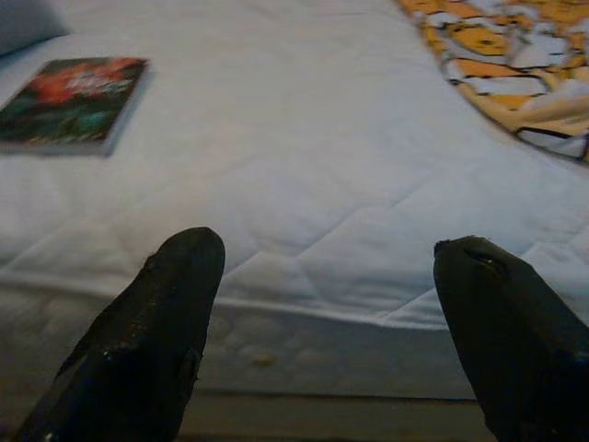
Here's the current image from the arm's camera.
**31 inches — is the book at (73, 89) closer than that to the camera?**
Yep

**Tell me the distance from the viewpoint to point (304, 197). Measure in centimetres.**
39.4

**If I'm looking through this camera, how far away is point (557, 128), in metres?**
0.429

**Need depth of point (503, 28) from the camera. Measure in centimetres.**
68.9

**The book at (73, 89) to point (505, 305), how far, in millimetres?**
544

